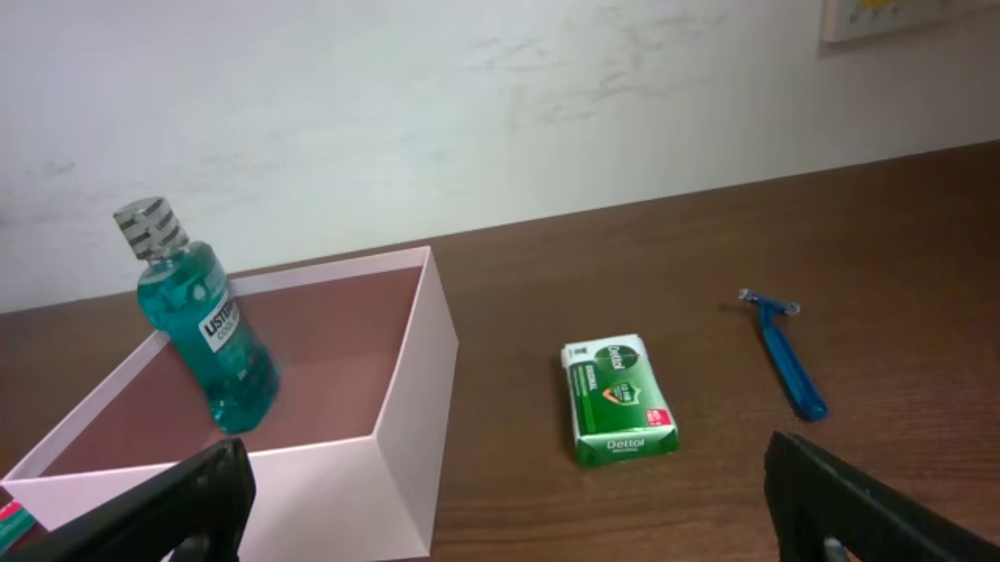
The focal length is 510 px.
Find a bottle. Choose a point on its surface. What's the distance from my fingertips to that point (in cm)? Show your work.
Where the fingertips would meet: at (494, 465), depth ≈ 9.5 cm
Bottle: at (185, 298), depth ≈ 32.8 cm
Ahead = object depth - fingertip depth = 32.8 - 9.5 = 23.3 cm
Right of the fingertips ≈ -20.2 cm
Down from the fingertips ≈ -2.2 cm
Distance = √(ahead² + right² + down²) = √(23.3² + (-20.2)² + (-2.2)²) = 30.9 cm
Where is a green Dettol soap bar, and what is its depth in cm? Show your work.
Position in the image: (622, 419)
Edge pixels: (572, 406), (660, 392)
Apparent size = √((660 - 572)² + (406 - 392)²) = 89 px
Real size ≈ 5.3 cm
Distance = focal length × real size / apparent size = 510 × 5.3 / 89 = 30.4 cm
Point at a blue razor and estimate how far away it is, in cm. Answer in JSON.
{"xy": [807, 400], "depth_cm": 29.7}
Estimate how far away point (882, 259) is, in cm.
41.9
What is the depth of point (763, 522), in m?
0.247
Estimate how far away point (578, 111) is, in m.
0.571
